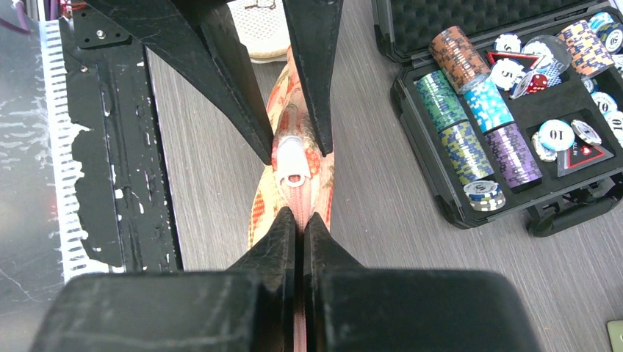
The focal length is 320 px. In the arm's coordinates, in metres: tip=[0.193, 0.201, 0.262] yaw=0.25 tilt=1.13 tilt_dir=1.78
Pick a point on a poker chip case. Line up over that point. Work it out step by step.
Poker chip case: at (563, 201)
Going straight down, the gripper lands at: (301, 218)
Error right in the picture ≈ 0.341 m
Error up in the picture ≈ 0.050 m
Picture right, in the arm's axes = (cos(yaw), sin(yaw)) = (cos(0.25), sin(0.25)) = (0.969, 0.247)
Picture up, in the arm's axes = (-sin(yaw), cos(yaw)) = (-0.247, 0.969)
Move = error right · picture right + error up · picture up = 0.341 · (0.969, 0.247) + 0.050 · (-0.247, 0.969) = (0.318, 0.133) m
New position = tip + move = (0.193, 0.201) + (0.318, 0.133) = (0.511, 0.334) m
Distance to move = √(0.318² + 0.133²) = 0.345 m
Lined up before moving (within 0.02 m)? 0.345 ≥ 0.02, so no
